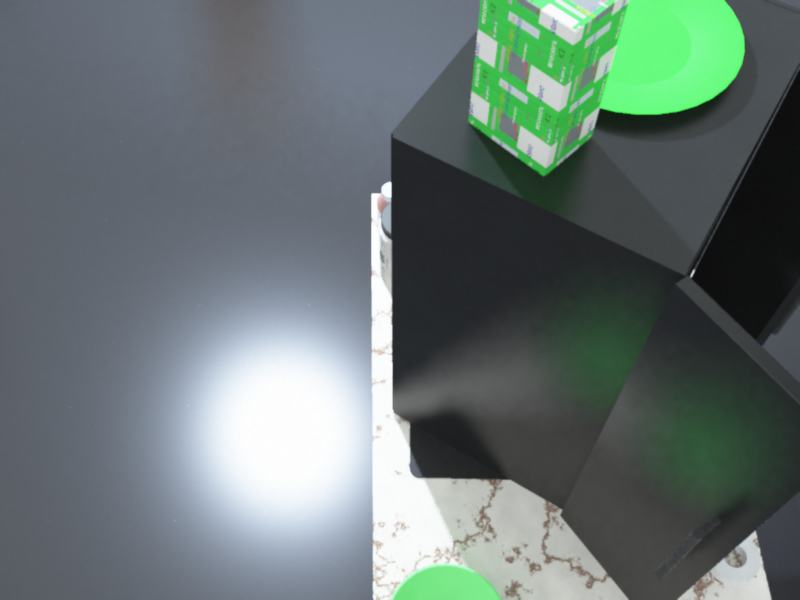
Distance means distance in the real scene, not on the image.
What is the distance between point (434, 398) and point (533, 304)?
34.1cm

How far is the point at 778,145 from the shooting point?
3.268 ft

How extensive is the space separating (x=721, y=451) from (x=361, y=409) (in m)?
1.453

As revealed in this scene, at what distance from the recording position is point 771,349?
228.3 cm

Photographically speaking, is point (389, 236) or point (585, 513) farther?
point (389, 236)

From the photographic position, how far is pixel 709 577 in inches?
46.76

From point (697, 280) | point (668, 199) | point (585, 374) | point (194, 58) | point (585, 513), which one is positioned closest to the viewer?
point (668, 199)

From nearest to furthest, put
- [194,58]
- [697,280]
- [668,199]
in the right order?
[668,199]
[697,280]
[194,58]

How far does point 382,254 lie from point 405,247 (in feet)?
1.402

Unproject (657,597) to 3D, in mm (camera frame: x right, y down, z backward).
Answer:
(313, 361, -1081)

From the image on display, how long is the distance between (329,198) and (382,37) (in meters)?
0.674

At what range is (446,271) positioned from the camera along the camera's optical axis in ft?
3.037

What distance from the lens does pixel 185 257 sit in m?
2.422

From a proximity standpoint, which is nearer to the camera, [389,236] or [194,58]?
[389,236]

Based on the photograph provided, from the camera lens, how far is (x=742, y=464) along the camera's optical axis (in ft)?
2.541

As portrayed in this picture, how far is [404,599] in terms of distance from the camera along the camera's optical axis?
1146mm

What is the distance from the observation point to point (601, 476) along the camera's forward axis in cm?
104.1

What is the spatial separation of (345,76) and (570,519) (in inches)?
75.38

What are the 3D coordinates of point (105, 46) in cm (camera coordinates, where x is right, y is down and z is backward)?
(-94.2, -81.1, -284.9)

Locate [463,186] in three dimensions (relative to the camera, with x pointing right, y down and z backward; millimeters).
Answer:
(57, -102, -799)

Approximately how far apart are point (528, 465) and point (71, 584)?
125.5 centimetres

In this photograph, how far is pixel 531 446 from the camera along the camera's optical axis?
44.60 inches
